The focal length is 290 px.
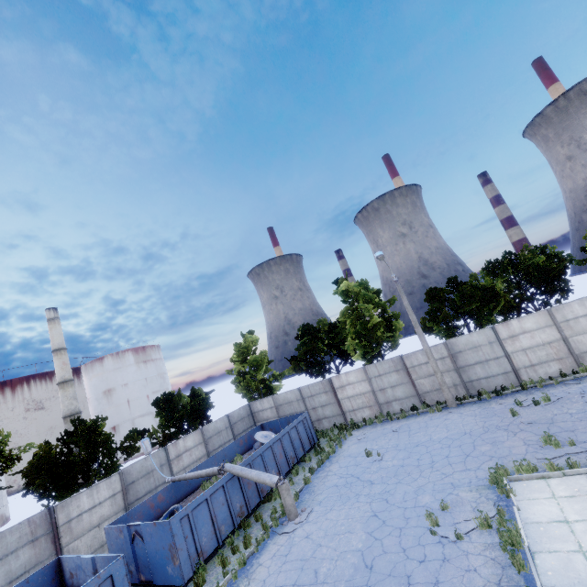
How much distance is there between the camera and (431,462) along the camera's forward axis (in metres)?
12.6

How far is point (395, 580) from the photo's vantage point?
7613 millimetres

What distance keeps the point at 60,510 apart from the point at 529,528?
60.1 feet

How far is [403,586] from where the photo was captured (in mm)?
7355

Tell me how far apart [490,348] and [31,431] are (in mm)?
87157

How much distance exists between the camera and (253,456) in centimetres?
1522

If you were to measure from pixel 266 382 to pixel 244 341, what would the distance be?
187 inches

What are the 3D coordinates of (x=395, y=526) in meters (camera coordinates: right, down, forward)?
(3.34, 7.60, 9.59)

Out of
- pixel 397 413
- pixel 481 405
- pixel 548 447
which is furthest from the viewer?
pixel 397 413

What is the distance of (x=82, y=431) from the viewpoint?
17.0 m

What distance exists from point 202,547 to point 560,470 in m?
12.9

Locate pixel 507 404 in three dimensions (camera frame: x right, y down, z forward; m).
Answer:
(11.40, 5.88, 15.62)

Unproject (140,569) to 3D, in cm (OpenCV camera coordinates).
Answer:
(-596, 1076, 1146)

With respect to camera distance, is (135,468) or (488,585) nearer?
(488,585)

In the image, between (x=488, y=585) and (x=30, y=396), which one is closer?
(x=488, y=585)

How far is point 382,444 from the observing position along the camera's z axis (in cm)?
1648

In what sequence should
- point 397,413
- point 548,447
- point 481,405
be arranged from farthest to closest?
point 397,413, point 481,405, point 548,447

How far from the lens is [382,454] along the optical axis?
15125mm

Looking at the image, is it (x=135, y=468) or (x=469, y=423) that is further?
(x=135, y=468)

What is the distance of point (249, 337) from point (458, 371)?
1862 cm

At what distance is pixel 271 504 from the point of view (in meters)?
14.2

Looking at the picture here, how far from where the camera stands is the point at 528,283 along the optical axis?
21.9m

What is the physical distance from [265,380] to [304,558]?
70.2ft
